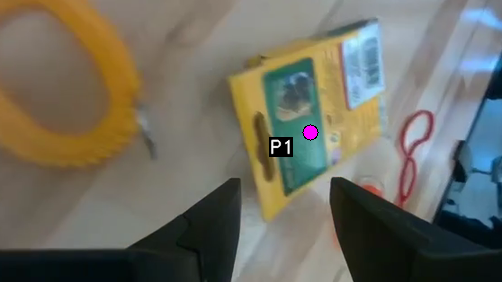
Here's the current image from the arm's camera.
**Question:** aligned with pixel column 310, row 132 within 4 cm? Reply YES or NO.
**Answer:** YES

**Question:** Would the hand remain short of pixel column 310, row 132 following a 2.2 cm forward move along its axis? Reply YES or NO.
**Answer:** YES

